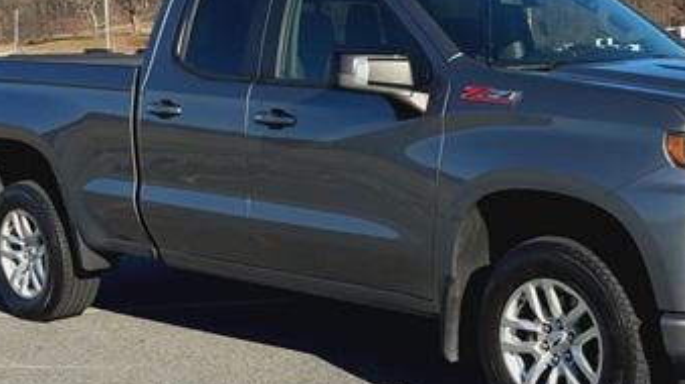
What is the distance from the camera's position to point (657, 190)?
3.96 m

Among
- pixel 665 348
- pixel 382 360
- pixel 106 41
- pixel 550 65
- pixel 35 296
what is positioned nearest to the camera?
pixel 665 348

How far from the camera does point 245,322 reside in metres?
6.69

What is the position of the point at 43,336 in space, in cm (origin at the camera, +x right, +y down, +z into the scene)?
(-167, 81, 659)

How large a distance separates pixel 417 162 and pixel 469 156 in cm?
27

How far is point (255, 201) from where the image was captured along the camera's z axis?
213 inches

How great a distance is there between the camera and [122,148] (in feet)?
20.1

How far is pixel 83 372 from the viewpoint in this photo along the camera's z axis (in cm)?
580

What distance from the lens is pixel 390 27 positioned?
5.02m

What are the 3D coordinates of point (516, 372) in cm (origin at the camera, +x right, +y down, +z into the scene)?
(70, 73, 455)

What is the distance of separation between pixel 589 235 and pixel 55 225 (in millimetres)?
3424

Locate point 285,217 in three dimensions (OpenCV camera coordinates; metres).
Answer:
(-0.26, 0.12, 5.28)

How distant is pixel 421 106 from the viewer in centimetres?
471

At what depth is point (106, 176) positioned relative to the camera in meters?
6.26

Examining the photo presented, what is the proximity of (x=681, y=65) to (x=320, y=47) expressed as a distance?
5.39ft

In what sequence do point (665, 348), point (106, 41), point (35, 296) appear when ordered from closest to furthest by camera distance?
point (665, 348) → point (35, 296) → point (106, 41)

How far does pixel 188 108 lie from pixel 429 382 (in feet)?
5.86

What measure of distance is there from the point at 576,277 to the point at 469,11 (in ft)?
4.64

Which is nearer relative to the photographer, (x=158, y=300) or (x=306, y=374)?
(x=306, y=374)

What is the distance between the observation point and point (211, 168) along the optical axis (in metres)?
5.59

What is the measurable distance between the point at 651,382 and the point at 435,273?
3.22 feet

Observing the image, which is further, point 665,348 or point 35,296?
point 35,296

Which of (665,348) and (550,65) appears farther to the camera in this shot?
(550,65)
